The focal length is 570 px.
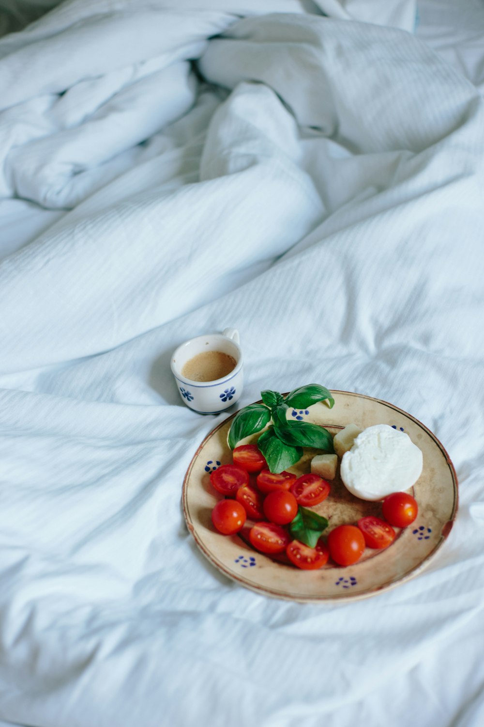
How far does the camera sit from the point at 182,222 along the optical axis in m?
1.03

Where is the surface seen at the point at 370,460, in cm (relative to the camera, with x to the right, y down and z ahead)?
(17, 13, 73)

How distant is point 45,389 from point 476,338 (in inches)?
28.6

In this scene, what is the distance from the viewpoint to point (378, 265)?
3.24 ft

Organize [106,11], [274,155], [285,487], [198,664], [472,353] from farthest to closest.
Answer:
[106,11] → [274,155] → [472,353] → [285,487] → [198,664]

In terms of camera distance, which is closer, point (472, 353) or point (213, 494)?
point (213, 494)

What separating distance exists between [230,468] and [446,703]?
0.36m

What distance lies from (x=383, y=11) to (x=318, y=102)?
1.16 feet

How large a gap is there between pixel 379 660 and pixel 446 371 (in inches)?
18.3

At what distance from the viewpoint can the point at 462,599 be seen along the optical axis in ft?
2.06

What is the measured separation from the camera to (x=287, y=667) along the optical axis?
576 mm

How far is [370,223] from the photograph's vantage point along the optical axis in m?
1.00

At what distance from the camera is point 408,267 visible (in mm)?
976

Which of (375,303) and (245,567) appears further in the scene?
(375,303)

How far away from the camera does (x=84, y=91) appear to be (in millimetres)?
1312

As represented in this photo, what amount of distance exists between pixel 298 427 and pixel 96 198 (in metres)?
0.70

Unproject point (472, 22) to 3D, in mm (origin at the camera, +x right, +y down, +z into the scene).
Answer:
(610, -904, 1501)

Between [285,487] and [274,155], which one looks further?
[274,155]

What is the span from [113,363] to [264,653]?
55cm

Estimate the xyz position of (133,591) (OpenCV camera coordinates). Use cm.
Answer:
(-13, 27, 68)

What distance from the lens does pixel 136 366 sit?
98 cm

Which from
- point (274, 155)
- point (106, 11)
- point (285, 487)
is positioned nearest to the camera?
point (285, 487)

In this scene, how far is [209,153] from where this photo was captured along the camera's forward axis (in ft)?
3.93
